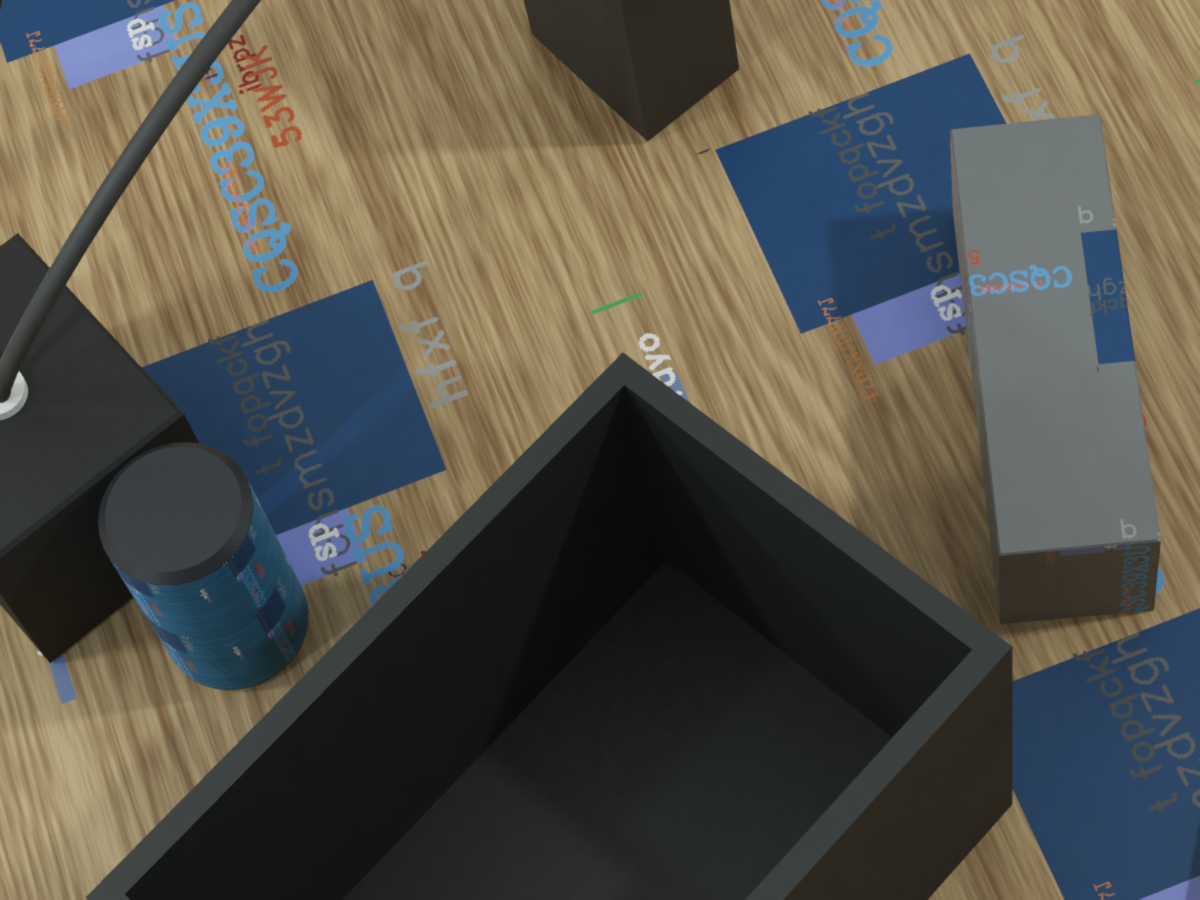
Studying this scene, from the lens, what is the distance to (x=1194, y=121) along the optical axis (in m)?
1.44

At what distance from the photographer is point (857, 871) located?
1170mm

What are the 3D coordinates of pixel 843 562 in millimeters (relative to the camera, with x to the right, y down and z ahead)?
(94, 44, 1184)

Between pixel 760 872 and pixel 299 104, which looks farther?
pixel 299 104

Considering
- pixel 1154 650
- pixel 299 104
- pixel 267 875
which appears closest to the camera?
pixel 267 875

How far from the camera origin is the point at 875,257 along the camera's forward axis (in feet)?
4.68

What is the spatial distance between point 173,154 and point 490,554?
37.9 centimetres

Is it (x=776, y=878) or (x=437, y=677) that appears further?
(x=437, y=677)

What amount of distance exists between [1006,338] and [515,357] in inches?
9.47

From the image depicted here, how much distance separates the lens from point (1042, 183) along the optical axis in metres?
1.35

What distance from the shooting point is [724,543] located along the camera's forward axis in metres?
1.28

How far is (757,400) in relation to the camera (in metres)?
1.40

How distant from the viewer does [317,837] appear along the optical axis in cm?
125.3

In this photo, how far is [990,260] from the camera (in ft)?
4.38

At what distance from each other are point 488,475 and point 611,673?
117 millimetres

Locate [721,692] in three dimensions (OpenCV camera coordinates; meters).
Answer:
(0.053, 0.106, 1.335)

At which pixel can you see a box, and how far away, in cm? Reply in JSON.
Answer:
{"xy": [1053, 372], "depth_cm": 130.8}

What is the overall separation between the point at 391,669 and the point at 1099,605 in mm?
320
